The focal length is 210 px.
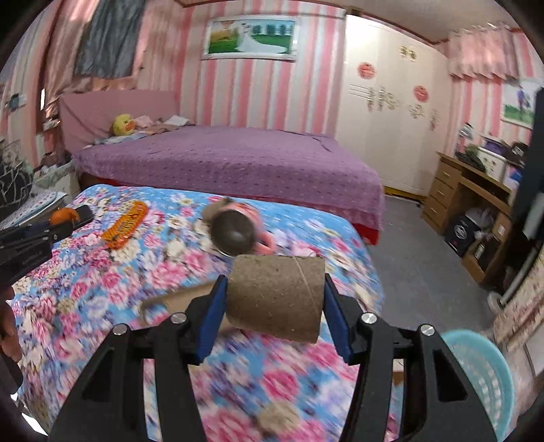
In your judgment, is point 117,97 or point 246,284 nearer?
point 246,284

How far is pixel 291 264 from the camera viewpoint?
0.12 metres

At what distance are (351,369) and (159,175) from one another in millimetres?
1154

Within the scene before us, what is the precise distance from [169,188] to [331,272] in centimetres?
102.0

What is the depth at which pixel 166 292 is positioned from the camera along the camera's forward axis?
235mm

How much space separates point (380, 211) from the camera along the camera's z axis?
95.0cm

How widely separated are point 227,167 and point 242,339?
87.3 cm

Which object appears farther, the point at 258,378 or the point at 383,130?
the point at 383,130

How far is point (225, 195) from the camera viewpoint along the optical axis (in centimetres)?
102.3

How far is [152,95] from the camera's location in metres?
1.94

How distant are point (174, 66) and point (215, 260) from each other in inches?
132.50

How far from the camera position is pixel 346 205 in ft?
3.23

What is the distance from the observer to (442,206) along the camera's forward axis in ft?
4.98

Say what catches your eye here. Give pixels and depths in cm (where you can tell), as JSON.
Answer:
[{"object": "brown cardboard tube", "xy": [275, 298], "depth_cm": 10.3}, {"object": "light blue basket", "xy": [483, 377]}]

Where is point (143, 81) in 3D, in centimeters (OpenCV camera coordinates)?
(-158.0, -173.4, 175.8)

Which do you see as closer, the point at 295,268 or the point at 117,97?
the point at 295,268

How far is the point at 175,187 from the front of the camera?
102.4cm

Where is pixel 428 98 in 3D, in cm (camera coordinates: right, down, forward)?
(190.0, -151.9, 167.3)
